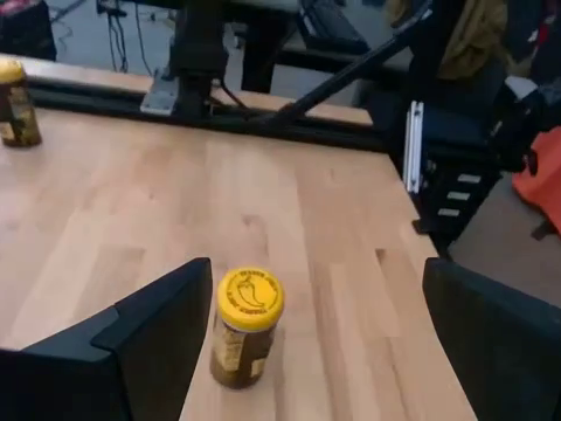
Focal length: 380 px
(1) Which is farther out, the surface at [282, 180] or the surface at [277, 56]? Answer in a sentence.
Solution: The farther one is the surface at [277, 56].
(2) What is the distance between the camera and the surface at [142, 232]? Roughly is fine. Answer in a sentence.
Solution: The surface at [142, 232] sits about 18 inches away.
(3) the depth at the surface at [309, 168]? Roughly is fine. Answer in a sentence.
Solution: I'd estimate 24 inches.
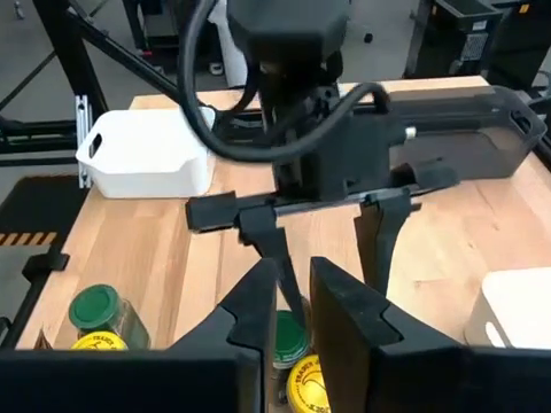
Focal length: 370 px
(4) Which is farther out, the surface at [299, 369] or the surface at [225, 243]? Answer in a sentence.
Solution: The farther one is the surface at [225, 243].
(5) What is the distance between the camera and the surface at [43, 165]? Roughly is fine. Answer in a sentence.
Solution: The surface at [43, 165] sits about 78 inches away.
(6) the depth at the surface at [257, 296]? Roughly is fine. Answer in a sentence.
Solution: I'd estimate 3 inches.
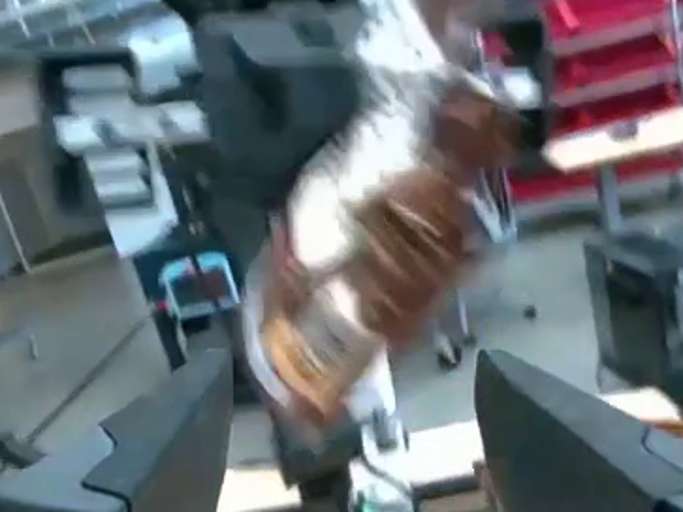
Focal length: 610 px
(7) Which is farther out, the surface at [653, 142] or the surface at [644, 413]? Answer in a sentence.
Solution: The farther one is the surface at [653, 142].
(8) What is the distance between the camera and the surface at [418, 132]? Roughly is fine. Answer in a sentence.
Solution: The surface at [418, 132] sits about 5 inches away.
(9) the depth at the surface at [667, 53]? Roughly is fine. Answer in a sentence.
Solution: I'd estimate 144 inches.
